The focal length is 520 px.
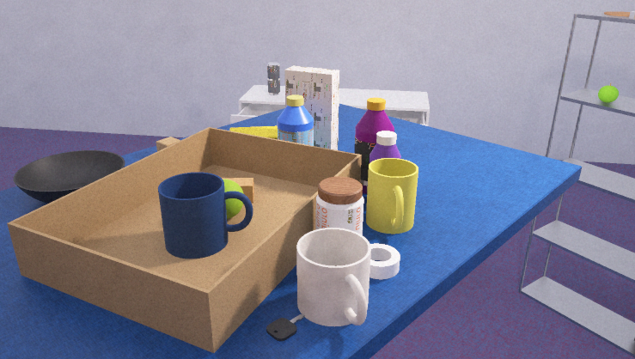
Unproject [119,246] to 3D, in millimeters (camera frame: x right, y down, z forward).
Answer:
(-272, 92, 706)

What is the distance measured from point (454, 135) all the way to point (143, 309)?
31.11 inches

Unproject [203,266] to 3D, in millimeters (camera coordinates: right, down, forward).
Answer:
(-147, 112, 663)

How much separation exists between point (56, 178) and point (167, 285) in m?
0.480

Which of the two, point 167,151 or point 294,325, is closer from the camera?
point 294,325

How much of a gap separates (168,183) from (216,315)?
246 mm

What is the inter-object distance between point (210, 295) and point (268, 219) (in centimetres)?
28.3

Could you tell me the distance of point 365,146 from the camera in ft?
2.729

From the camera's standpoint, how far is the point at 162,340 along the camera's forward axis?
54.4cm

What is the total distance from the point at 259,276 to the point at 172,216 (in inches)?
5.99

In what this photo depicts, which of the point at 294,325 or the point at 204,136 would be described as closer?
the point at 294,325

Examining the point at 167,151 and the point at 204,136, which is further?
the point at 204,136

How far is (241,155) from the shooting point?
0.928 m

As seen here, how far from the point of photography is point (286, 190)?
0.869 metres

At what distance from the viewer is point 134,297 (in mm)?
554

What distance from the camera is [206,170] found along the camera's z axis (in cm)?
94.1

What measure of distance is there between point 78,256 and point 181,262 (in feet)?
0.443

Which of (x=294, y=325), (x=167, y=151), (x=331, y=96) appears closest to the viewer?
(x=294, y=325)

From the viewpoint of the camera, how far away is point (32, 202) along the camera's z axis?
0.828 metres

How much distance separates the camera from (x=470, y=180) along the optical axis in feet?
3.004

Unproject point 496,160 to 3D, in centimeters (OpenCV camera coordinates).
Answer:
(34.4, -3.7, 100.3)

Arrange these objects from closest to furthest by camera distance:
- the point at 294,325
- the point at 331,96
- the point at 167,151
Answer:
the point at 294,325 < the point at 167,151 < the point at 331,96

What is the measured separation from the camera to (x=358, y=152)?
846 millimetres
